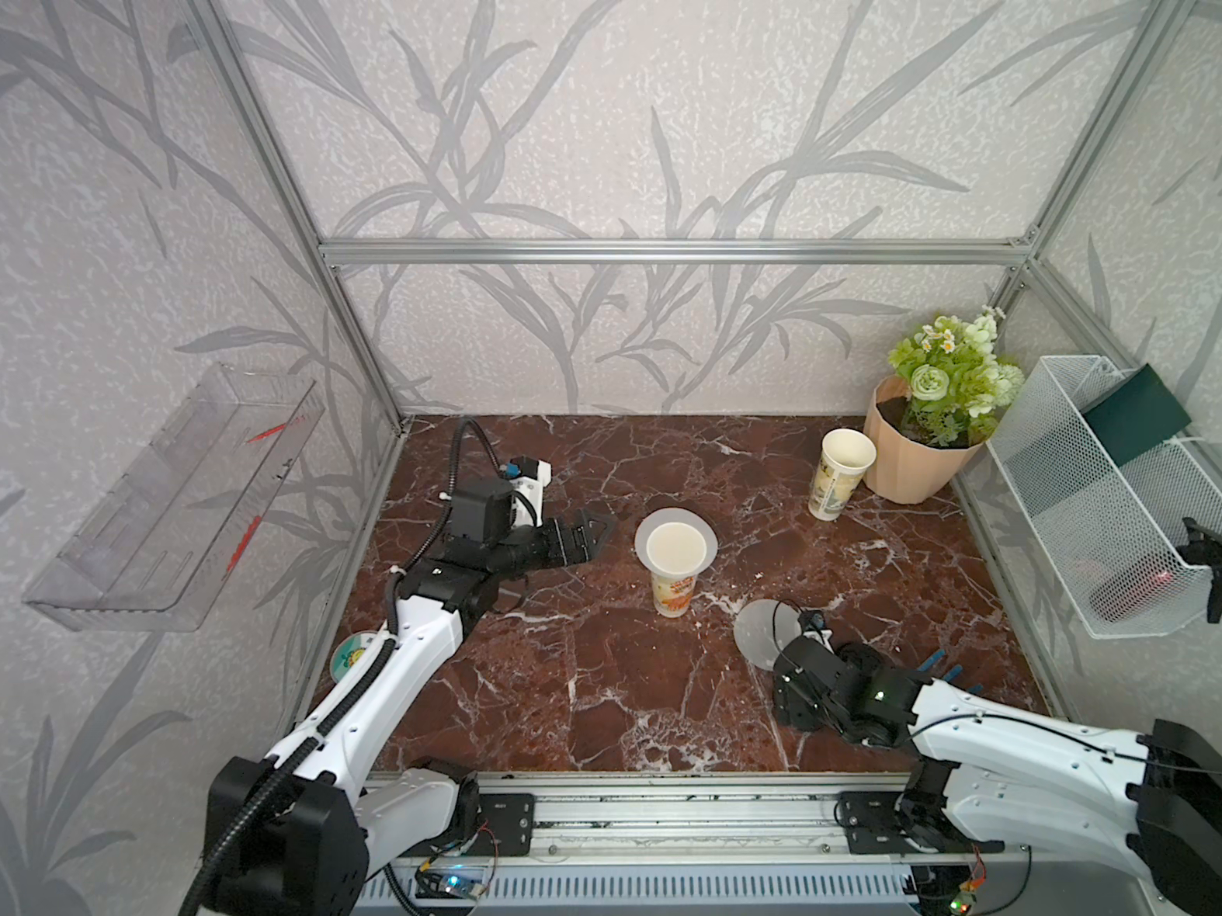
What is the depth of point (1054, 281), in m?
0.916
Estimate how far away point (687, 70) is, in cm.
78.4
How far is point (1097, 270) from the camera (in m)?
0.854
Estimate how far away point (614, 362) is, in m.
1.166
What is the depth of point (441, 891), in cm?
71.4
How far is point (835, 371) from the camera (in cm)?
119.4
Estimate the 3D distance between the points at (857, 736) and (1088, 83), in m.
0.920
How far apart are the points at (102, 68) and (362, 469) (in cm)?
69.8
